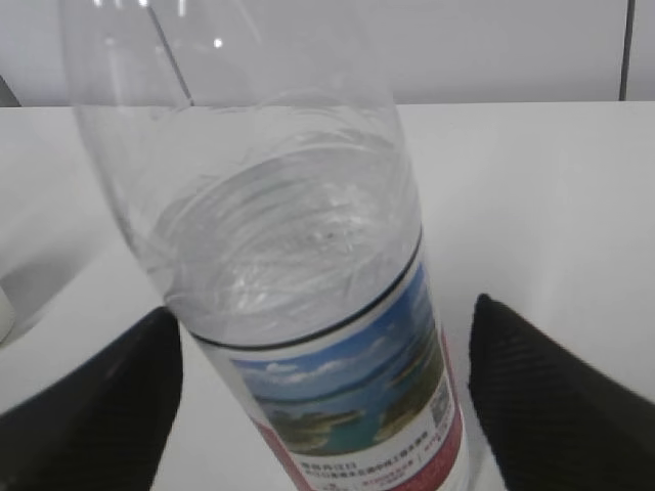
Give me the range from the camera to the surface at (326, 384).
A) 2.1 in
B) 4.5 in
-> B
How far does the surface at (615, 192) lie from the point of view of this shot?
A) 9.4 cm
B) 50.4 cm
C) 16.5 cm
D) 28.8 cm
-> D
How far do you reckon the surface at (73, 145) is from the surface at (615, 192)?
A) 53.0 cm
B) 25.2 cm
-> A
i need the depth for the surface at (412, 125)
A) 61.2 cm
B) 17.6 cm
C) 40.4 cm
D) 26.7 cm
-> C
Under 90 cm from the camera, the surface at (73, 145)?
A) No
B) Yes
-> B
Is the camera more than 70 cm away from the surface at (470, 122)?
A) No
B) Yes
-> A
